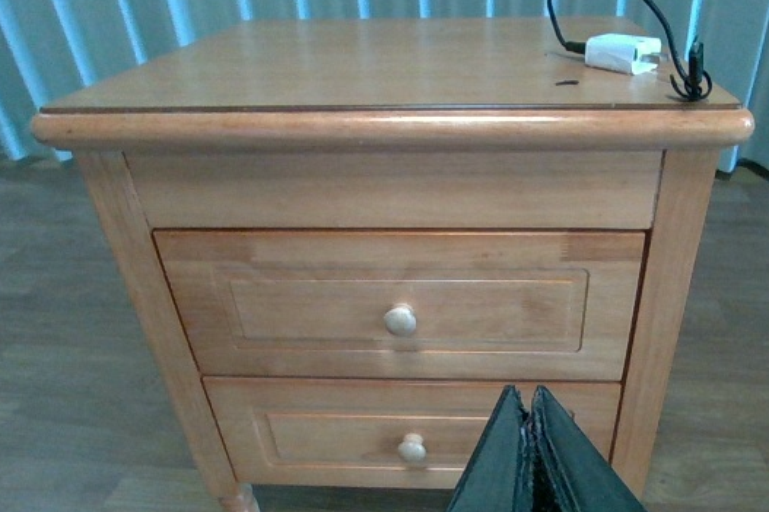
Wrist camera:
- What does the white plug-like box measure lengthwise? Answer in inches. Reply in plain English.
- Based on the photo, the length of the white plug-like box is estimated at 2.2 in.
- The drawer at pixel column 273, row 302 — how long is it? Answer in inches. Reply in plain English.
- The longest measurement of the drawer at pixel column 273, row 302 is around 14.5 in.
- Depth to the drawer at pixel column 273, row 302, please. Answer in inches. Reply in plain English.
- The distance between the lens and the drawer at pixel column 273, row 302 is 18.4 in.
